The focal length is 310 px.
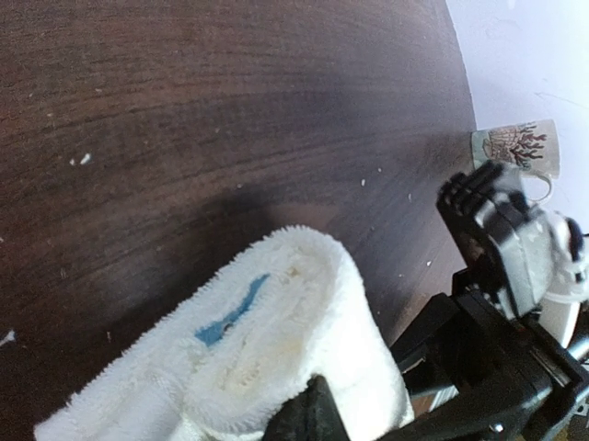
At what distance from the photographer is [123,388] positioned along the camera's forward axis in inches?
2.52

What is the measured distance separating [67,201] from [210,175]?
44mm

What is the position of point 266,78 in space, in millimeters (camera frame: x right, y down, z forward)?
(-14, -58, 108)

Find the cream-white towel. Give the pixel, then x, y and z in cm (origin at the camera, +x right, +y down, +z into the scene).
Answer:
(294,353), at (-0.2, 3.1, 7.4)

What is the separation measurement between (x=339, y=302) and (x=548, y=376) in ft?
0.346

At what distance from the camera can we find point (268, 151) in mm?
110

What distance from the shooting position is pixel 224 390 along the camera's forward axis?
0.228ft

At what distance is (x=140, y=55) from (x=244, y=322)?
0.082 meters

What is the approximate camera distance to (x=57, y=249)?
0.058 meters

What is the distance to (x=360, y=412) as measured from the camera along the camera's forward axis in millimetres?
102

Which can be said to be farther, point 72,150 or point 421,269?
point 421,269

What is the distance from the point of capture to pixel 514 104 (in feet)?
1.500

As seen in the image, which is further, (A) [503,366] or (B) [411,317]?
(B) [411,317]

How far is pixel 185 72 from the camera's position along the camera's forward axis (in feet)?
0.271

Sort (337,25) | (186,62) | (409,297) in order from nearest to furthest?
(186,62) → (337,25) → (409,297)

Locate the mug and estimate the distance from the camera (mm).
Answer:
(518, 148), 364 mm

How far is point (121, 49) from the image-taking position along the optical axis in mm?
66

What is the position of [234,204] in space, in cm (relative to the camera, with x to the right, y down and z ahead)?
(-2.2, -0.8, 9.9)

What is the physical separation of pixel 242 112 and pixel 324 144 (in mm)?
46
